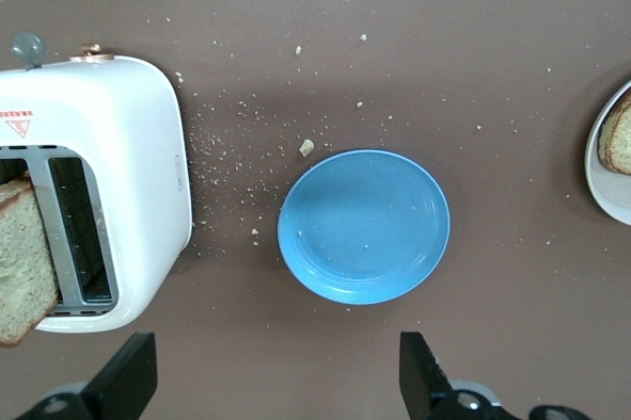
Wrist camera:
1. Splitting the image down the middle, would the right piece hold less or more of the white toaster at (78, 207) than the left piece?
Less.
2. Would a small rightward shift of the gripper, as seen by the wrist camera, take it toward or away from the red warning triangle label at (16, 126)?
Away from.
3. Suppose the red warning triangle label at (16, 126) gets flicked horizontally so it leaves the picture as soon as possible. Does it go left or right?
Left.
